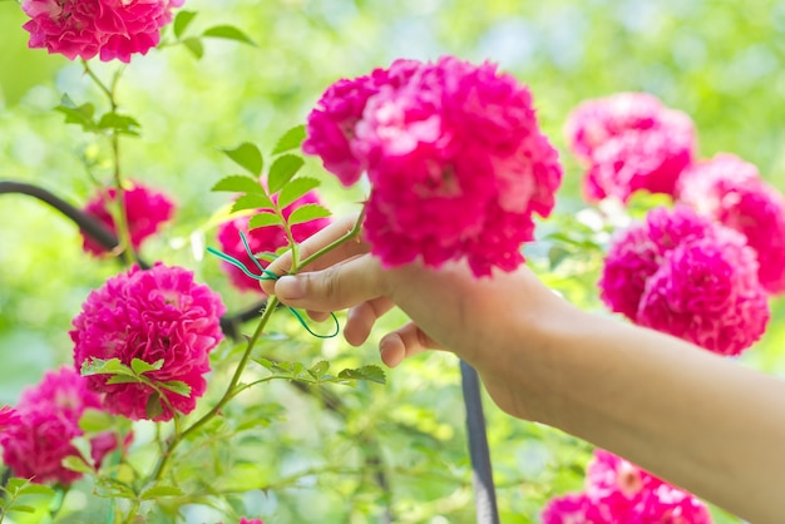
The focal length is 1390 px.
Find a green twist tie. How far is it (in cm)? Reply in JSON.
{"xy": [270, 277], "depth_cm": 77.4}
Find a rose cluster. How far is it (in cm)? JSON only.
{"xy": [439, 159], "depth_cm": 63.7}
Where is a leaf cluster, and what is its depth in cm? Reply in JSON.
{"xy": [321, 372], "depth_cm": 80.1}
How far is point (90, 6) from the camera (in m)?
0.828
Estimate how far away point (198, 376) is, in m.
0.847
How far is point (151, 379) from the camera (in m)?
0.825
